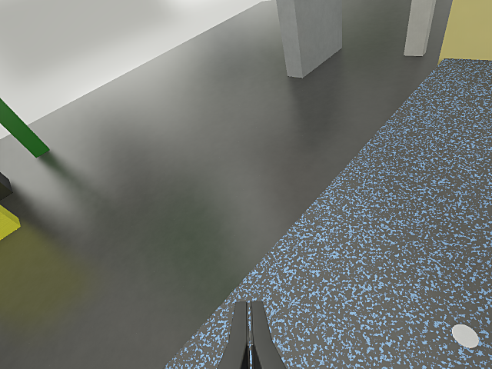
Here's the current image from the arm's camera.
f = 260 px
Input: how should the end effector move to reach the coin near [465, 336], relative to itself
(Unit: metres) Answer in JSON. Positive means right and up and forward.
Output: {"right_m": 0.224, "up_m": -0.125, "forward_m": 0.123}
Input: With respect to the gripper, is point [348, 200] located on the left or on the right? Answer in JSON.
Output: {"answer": "right"}
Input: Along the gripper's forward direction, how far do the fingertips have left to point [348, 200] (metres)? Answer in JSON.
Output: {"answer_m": 0.308}
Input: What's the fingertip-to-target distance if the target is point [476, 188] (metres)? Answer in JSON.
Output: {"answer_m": 0.432}
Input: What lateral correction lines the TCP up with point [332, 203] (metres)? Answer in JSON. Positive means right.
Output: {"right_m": 0.144}
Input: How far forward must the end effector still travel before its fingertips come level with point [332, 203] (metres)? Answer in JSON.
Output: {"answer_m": 0.311}
